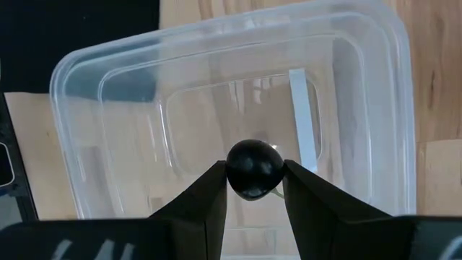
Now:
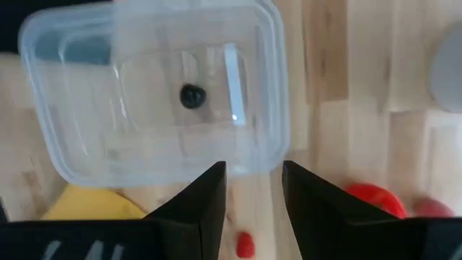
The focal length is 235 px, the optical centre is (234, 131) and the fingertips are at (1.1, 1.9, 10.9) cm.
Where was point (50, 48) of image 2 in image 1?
[84, 89]
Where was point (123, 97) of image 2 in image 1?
[168, 138]
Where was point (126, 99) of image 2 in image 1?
[171, 140]
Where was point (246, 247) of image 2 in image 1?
out of view
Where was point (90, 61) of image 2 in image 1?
[132, 98]
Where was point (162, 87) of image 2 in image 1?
[212, 124]
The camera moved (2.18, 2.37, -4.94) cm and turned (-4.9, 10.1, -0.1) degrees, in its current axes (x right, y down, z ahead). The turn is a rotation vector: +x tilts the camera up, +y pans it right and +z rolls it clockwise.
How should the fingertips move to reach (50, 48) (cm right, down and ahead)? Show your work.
In image 1: (84, 89)
Lens distortion: small
Without the rotation = (84, 89) rotated by (4.9, -10.1, 0.1) degrees = (13, 60)
Disparity in x = 13 - 50 = -37 px
Pixels from centre = 13 - 234 = -221 px
Depth = (focal length × move right - pixels from centre × move ahead) / disparity = (235 × 2.18 - (-221) × (-4.94)) / (-37) = (512.3 - 1091.74) / (-37) = -579.44 / (-37) = 15.7 cm
Right of the camera ≈ -12.5 cm
Down from the camera ≈ -5.6 cm
From the fingertips = (right, down, depth) - fingertips = (-12.5, -5.6, 15.7) - (1.1, 1.9, 10.9) = (-13.6, -7.5, 4.8) cm
Would the fingertips close on that exact spot? no
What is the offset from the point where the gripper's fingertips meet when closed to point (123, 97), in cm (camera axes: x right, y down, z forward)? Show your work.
In image 1: (168, 138)
Lens distortion: small
Without the rotation = (168, 138) rotated by (4.9, -10.1, 0.1) degrees = (120, 117)
Disparity in y = 117 - 97 = 20 px
Pixels from centre = 117 - 131 = -14 px
Depth = (focal length × move down - pixels from centre × move ahead) / disparity = (235 × 2.37 - (-14) × (-4.94)) / 20 = (556.95 - 69.16) / 20 = 487.79 / 20 = 24.4 cm
Right of the camera = (x - centre x) × depth / focal length = (123 - 234) × 24.4 / 235 = -11.5 cm
Down from the camera = (y - centre y) × depth / focal length = (97 - 131) × 24.4 / 235 = -3.5 cm
From the fingertips = (right, down, depth) - fingertips = (-11.5, -3.5, 24.4) - (1.1, 1.9, 10.9) = (-12.6, -5.4, 13.5) cm
Would the fingertips close on that exact spot? no
